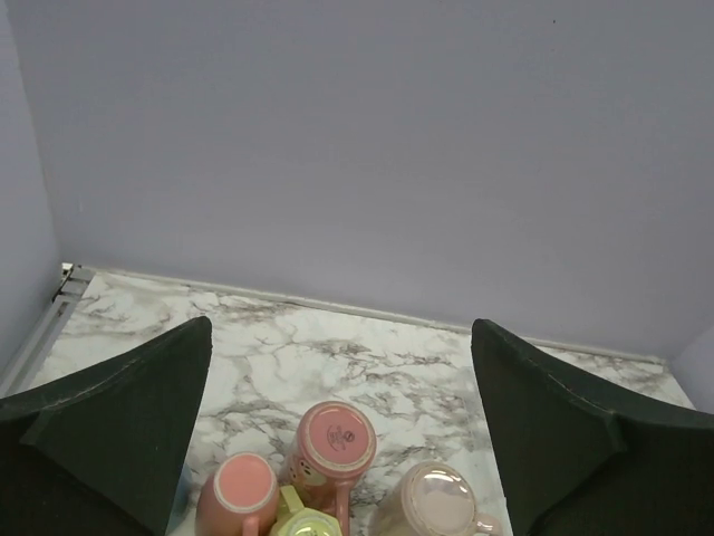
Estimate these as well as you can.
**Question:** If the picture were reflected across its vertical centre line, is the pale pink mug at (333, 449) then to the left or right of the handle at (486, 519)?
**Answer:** Right.

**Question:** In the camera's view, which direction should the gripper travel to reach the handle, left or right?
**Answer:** Right.

